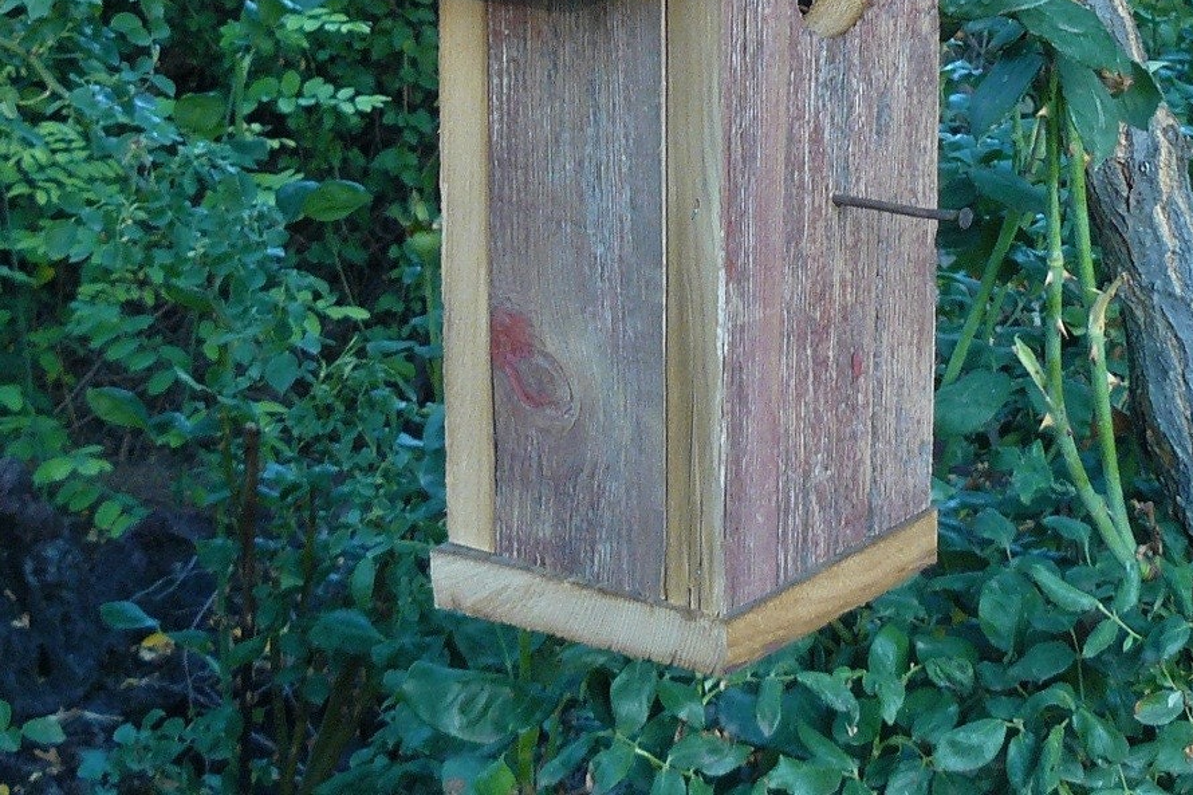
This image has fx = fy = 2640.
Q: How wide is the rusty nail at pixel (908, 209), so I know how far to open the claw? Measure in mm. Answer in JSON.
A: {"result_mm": 4}
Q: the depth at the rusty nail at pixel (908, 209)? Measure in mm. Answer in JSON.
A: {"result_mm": 897}
